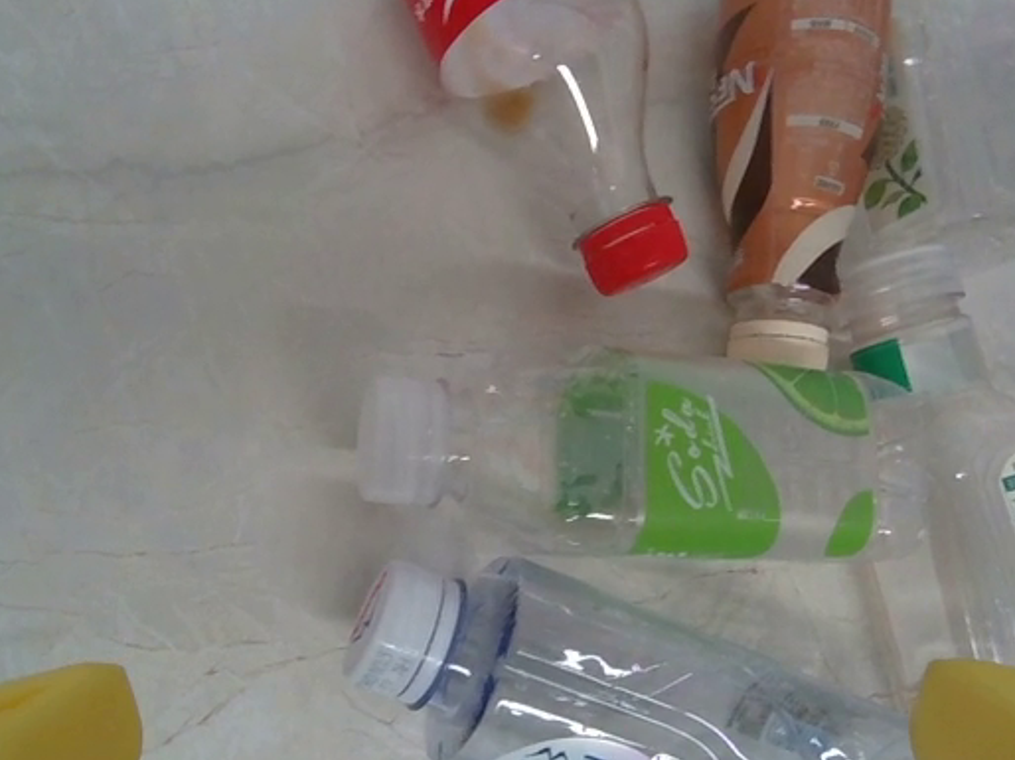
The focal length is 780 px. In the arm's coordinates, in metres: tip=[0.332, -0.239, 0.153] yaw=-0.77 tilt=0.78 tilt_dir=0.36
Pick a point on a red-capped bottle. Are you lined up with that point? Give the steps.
Red-capped bottle: pixel (532, 18)
Where the gripper would land if lowered vertically: (361, 653)
Gap right in the image: about 0.034 m
Gap up in the image: about 0.165 m
Image right, in the arm's axes = (cos(yaw), sin(yaw)) = (cos(-0.77), sin(-0.77)) = (0.718, -0.696)
Image up, in the arm's axes = (-sin(yaw), cos(yaw)) = (0.696, 0.718)
Move = gap right * image right + gap up * image up = 0.034 * (0.718, -0.696) + 0.165 * (0.696, 0.718) = (0.139, 0.095) m
Goal = tip + move = (0.332, -0.239) + (0.139, 0.095) = (0.471, -0.144) m
Distance to move = sqrt(0.139^2 + 0.095^2) = 0.168 m
Lined up (within 0.02 m)? 0.168 >= 0.02, so no
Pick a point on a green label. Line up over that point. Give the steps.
Green label: pixel (711, 486)
Where the gripper would land if lowered vertically: (361, 653)
Gap right in the image: about 0.081 m
Gap up in the image: about 0.040 m
Image right, in the arm's axes = (cos(yaw), sin(yaw)) = (cos(-0.77), sin(-0.77)) = (0.718, -0.696)
Image up, in the arm's axes = (-sin(yaw), cos(yaw)) = (0.696, 0.718)
Move = gap right * image right + gap up * image up = 0.081 * (0.718, -0.696) + 0.040 * (0.696, 0.718) = (0.086, -0.028) m
Goal = tip + move = (0.332, -0.239) + (0.086, -0.028) = (0.418, -0.267) m
Distance to move = sqrt(0.086^2 + (-0.028)^2) = 0.090 m
Lined up already (within 0.02 m)? 0.090 >= 0.02, so no
